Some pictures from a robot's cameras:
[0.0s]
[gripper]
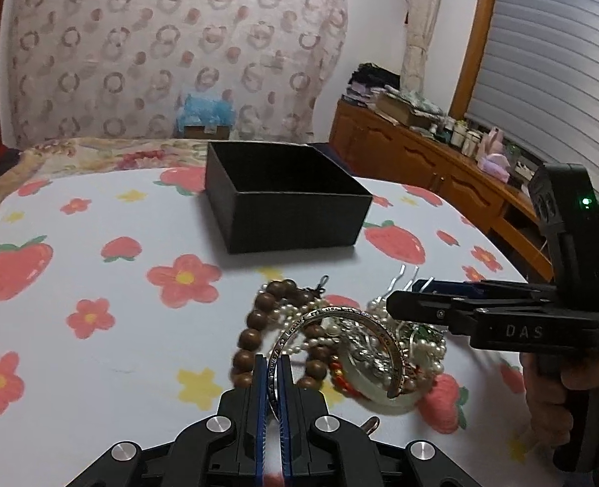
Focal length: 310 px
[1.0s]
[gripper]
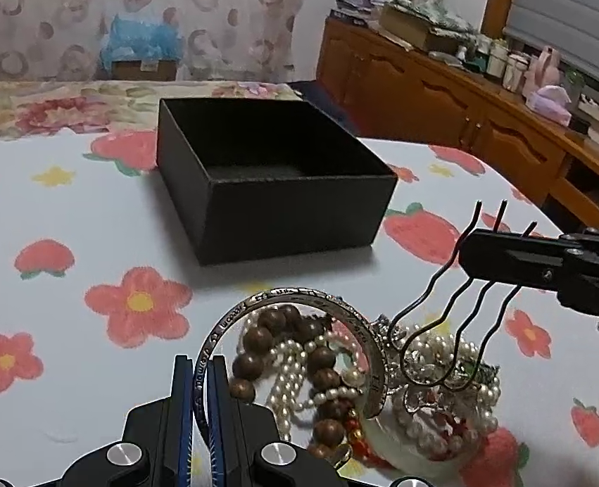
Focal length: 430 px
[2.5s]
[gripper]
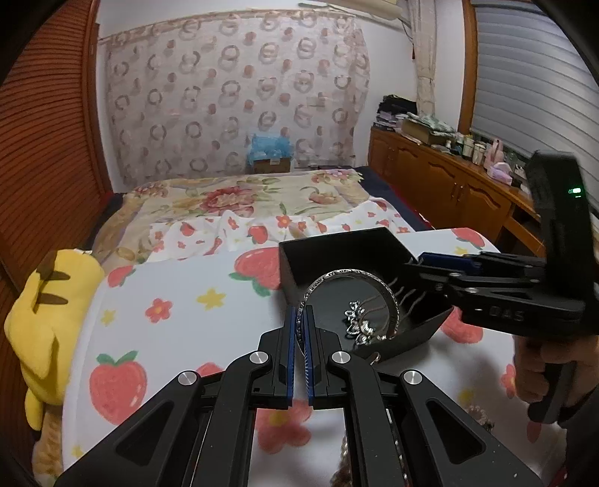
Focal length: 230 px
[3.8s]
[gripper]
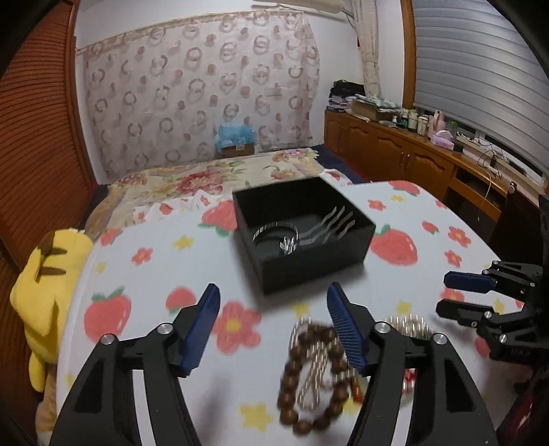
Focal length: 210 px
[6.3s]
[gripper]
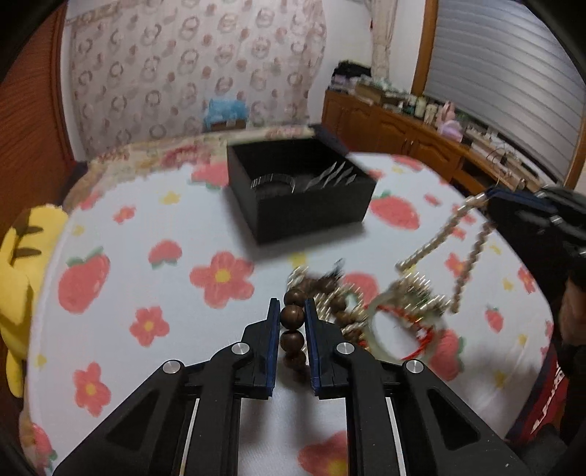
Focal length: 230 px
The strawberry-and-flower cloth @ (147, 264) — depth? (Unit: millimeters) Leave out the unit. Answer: 181
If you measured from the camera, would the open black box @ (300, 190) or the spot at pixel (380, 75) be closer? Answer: open black box @ (300, 190)
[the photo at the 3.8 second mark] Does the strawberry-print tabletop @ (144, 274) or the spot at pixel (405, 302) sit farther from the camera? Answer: strawberry-print tabletop @ (144, 274)
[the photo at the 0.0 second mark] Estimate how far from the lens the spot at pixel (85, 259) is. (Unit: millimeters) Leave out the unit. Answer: 203
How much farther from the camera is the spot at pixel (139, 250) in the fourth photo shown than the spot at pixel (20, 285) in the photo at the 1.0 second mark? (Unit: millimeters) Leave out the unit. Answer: 67
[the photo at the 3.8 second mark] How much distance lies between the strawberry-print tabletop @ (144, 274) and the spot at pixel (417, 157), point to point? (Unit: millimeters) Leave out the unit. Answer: 1550
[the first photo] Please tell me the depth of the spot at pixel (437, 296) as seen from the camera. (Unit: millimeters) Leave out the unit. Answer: 170
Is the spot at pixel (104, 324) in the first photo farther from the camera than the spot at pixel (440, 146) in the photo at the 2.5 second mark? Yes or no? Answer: No
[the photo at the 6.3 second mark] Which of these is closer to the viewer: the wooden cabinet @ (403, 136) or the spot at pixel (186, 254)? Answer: spot at pixel (186, 254)
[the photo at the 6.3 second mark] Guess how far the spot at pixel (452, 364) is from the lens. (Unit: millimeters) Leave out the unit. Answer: 138
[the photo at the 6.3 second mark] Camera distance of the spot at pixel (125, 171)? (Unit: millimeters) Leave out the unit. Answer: 810
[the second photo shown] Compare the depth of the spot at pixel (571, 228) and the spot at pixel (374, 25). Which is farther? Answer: spot at pixel (374, 25)
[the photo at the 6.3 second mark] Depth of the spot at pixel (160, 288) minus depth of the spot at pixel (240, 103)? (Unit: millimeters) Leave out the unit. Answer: -1497
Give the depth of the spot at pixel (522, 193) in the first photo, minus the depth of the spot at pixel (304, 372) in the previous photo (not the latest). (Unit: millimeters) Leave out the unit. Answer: 1154
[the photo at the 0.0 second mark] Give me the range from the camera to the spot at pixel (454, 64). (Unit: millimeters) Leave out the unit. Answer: 1662
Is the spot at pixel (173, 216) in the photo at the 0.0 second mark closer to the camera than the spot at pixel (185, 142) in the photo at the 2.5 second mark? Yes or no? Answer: Yes
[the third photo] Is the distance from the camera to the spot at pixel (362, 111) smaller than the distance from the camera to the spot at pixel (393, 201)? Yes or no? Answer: No
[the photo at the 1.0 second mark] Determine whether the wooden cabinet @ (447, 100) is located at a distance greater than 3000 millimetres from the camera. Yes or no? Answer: No
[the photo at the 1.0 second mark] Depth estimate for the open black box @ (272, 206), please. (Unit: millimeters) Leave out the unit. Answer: 241
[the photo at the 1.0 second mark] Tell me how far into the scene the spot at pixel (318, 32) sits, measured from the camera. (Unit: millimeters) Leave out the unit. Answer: 2234
